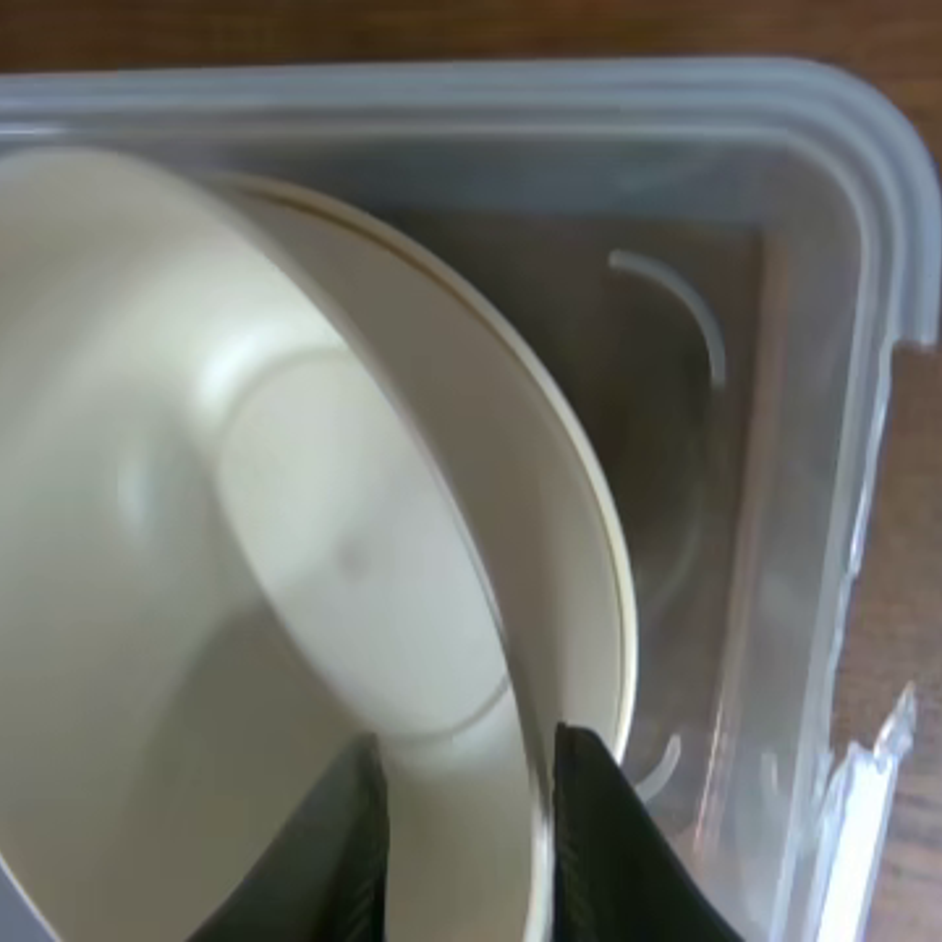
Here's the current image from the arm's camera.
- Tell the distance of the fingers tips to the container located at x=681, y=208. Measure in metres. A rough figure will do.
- I'd put it at 0.14m.
